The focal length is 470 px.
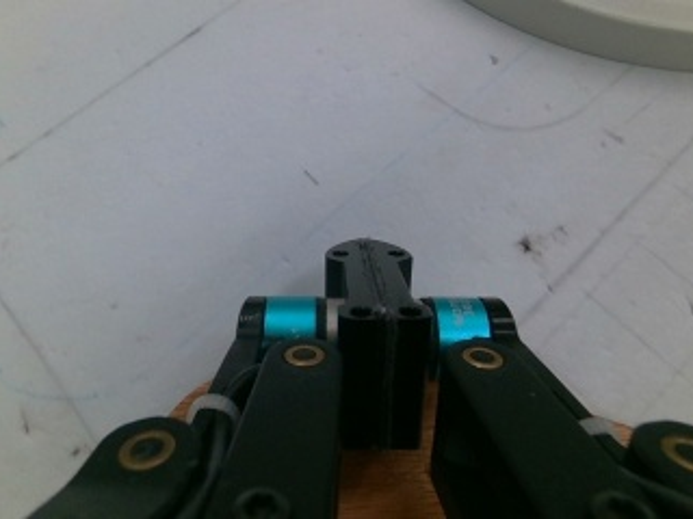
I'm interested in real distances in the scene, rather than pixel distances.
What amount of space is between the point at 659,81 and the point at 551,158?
4.2cm

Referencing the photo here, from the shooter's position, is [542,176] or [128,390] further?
[542,176]

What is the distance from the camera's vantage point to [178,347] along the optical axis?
0.11m

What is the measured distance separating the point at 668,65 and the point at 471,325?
113 mm

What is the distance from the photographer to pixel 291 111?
0.434 feet

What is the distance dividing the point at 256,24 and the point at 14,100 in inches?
3.00

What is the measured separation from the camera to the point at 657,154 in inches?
5.03

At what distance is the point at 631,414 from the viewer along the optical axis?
105 millimetres

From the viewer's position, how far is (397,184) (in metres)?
0.12

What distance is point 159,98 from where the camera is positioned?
13.4cm

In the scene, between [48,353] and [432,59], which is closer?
[48,353]

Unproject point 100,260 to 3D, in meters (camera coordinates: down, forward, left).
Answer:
(0.000, 0.116, 0.063)

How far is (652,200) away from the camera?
0.12 meters

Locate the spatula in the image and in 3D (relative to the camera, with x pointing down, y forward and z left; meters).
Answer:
(382, 485), at (0.040, 0.083, -0.006)

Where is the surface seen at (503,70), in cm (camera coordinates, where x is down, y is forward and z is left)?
(-5.4, 13.7, -4.5)

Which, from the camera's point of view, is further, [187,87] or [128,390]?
[187,87]

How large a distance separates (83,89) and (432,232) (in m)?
0.11

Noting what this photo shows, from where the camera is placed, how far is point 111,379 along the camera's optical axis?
0.10 metres
